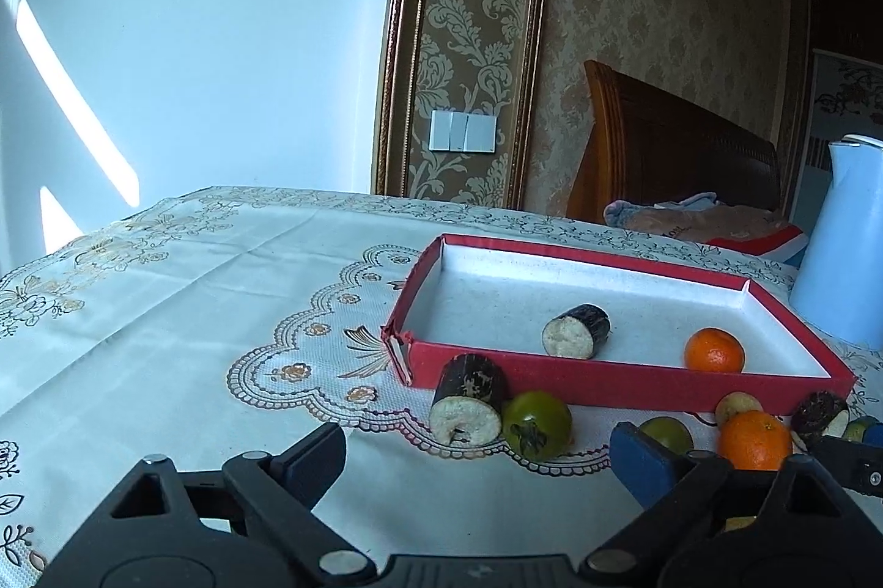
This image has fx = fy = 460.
Operator: To push the wooden bed headboard seen at (655, 147) off the nearer of the photo's left and right edges, which side of it do I poke, left or right?
Robot: left
Operator: If a person looks straight into the lens, is the pale blue Midea kettle on their right side relative to the green fruit seen at (536, 423)?
Robot: no
Operator: Which direction word would guide someone correctly about where the pale blue Midea kettle is relative to the green fruit seen at (536, 423), right or left?
Robot: right
